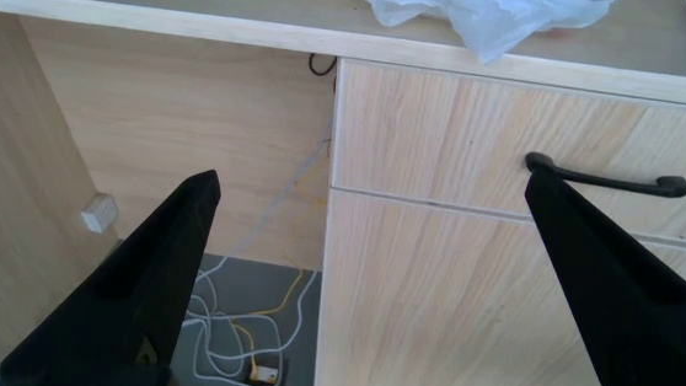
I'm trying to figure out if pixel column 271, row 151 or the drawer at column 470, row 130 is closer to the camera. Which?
It looks like the drawer at column 470, row 130 is nearer.

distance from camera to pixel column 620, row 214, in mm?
345mm.

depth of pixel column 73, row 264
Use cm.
Roughly 114.7cm from the viewpoint.

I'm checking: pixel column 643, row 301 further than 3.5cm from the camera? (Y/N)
Y

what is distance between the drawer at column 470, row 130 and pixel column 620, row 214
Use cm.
Just about 16.0cm.

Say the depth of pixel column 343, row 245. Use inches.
Depth: 16.8in.

